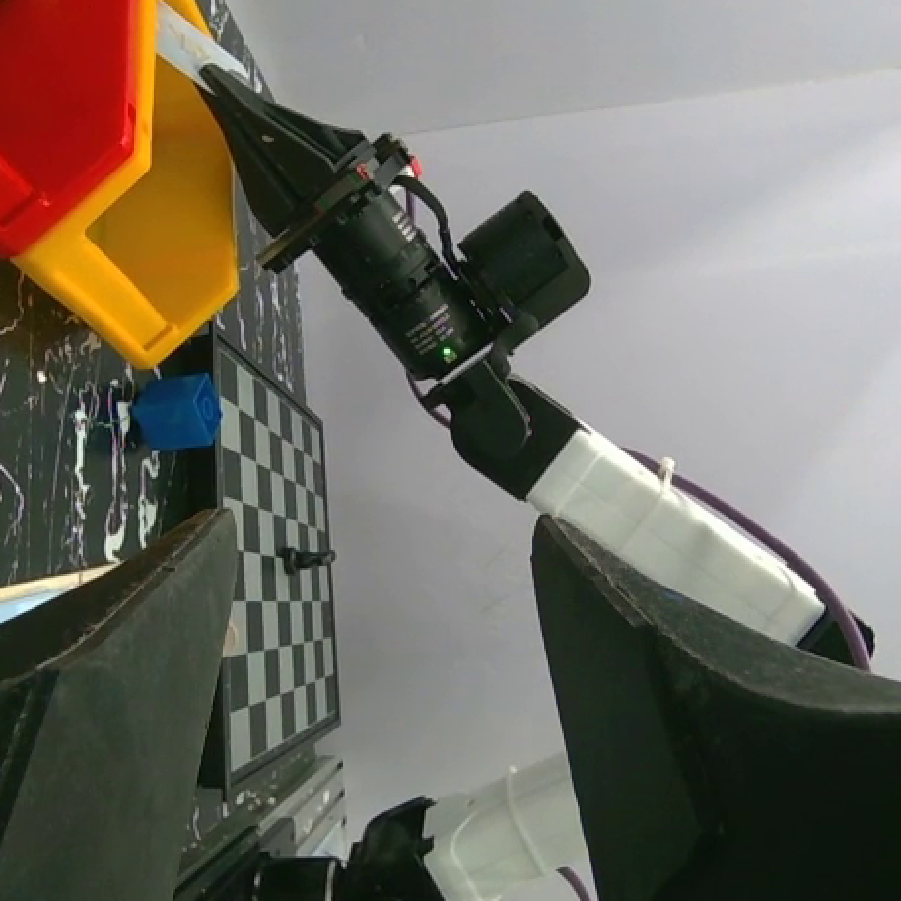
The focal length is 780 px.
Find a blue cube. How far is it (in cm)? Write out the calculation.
Pixel: (176, 413)
Endpoints: (135, 419), (219, 407)
Apparent span = sqrt((219 - 135)^2 + (419 - 407)^2) = 85 px
Actual span: about 4.9 cm
Distance = focal length * actual span / apparent span = 780 * 4.9 / 85 = 45.0 cm
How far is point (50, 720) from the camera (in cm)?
6.9
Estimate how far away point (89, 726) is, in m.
0.08
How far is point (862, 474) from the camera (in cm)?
77.3
